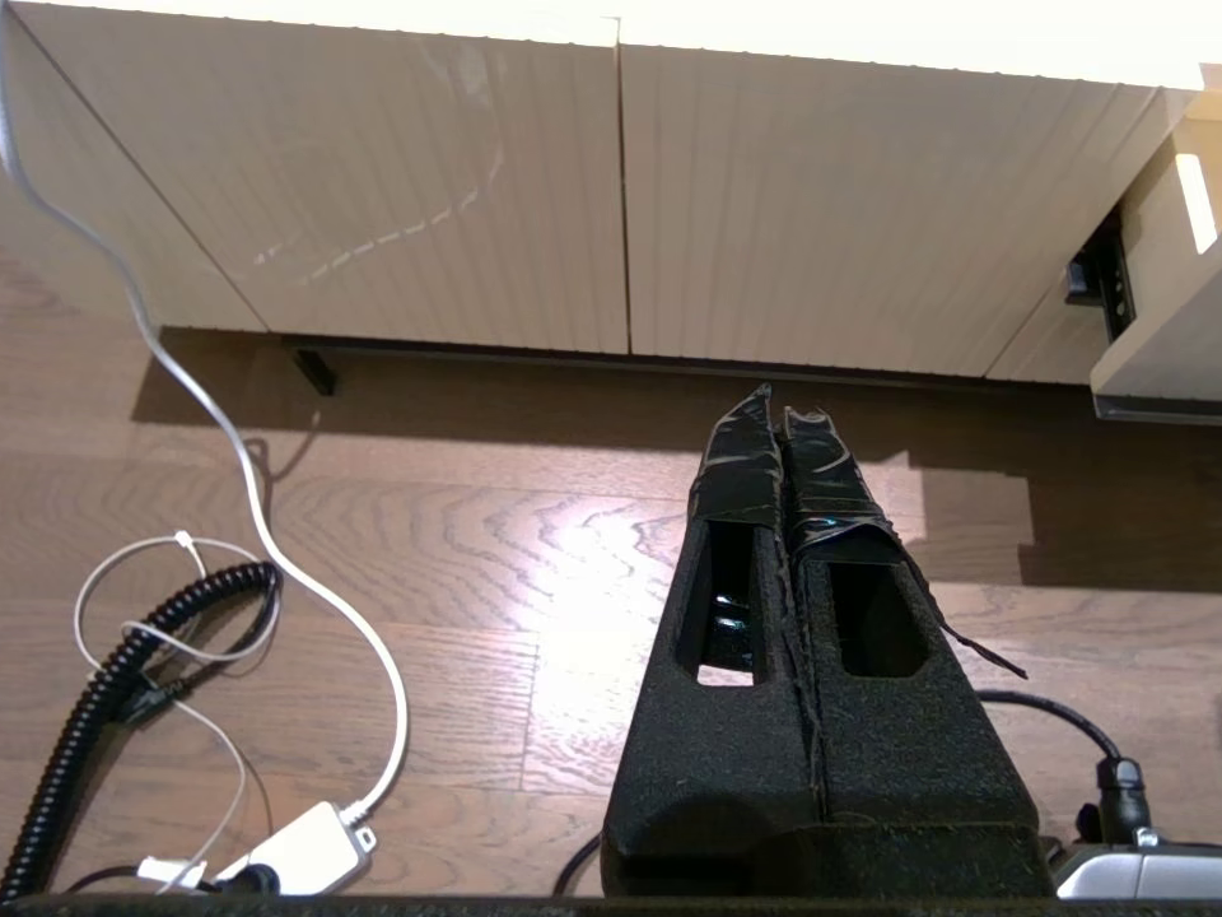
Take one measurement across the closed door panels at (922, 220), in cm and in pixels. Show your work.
Real size ≈ 29.1 cm
Edges: (629, 199), (1087, 232)
Size in the image = sqrt((1087 - 629)^2 + (232 - 199)^2) = 459 px
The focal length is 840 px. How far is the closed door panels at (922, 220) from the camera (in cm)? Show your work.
Distance from the camera = focal length * real size / size in the image = 840 * 29.1 / 459 = 53.3 cm
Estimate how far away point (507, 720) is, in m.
0.72
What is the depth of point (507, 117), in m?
0.47
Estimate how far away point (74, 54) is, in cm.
43.8
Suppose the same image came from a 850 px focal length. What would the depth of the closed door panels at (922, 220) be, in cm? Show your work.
Distance from the camera = focal length * real size / size in the image = 850 * 29.1 / 459 = 53.9 cm
